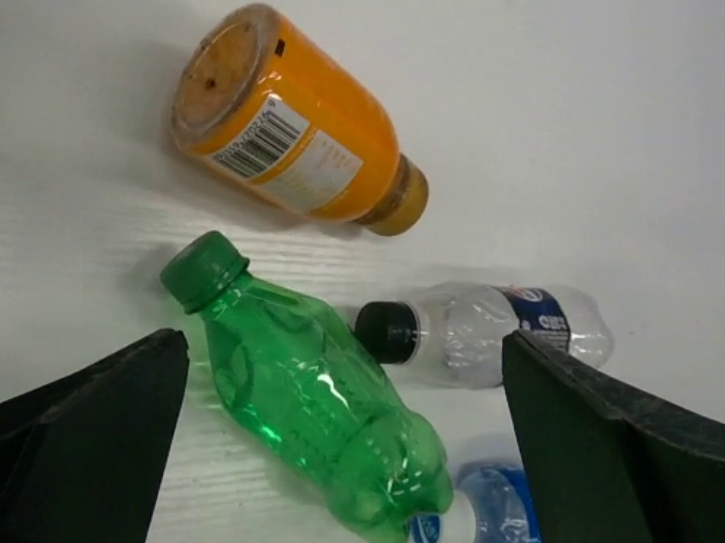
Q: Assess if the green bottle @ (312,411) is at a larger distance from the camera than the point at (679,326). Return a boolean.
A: False
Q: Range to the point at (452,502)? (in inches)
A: 10.2in.
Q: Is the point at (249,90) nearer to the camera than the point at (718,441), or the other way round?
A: The point at (718,441).
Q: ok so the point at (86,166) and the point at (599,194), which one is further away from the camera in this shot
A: The point at (599,194).
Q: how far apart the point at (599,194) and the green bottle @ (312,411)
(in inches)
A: 12.0in.
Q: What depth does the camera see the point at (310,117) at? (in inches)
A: 8.2in.
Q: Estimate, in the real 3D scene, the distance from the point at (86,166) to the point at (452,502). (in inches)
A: 8.4in.
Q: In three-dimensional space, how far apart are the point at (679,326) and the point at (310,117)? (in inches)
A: 16.5in.
